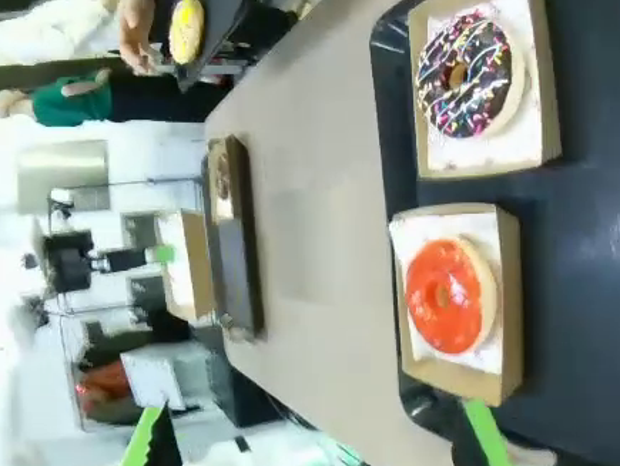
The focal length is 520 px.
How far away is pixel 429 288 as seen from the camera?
1.338 feet

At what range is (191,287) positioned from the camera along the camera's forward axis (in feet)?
2.086

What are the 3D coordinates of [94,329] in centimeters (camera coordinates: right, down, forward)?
(-178.1, 78.1, 396.9)

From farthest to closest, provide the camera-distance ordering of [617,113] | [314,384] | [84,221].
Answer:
[84,221] → [314,384] → [617,113]

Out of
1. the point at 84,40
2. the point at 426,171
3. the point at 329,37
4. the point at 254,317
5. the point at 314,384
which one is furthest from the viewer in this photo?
the point at 84,40

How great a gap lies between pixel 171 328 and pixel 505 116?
2.315 m

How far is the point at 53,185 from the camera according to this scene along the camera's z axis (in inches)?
155.61

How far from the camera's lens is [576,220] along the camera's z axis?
12.42 inches

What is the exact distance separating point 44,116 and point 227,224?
2.124 metres

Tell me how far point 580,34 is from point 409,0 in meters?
0.175

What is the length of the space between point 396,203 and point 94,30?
211.2cm

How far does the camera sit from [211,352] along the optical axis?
212.7 cm

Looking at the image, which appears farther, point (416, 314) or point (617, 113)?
point (416, 314)

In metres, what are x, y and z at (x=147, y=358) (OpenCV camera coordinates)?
(-0.698, 0.531, 2.097)

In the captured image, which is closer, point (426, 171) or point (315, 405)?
point (426, 171)

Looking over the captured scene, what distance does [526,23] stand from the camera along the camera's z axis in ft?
0.997

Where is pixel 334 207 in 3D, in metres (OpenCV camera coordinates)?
(0.030, -0.032, 0.645)

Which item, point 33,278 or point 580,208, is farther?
point 33,278

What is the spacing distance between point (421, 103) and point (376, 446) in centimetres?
41.4

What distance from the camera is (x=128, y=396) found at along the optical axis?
149.73 inches

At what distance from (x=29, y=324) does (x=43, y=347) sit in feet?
12.063

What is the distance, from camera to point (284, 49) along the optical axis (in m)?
0.749

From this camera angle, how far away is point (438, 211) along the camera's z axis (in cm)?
40.2
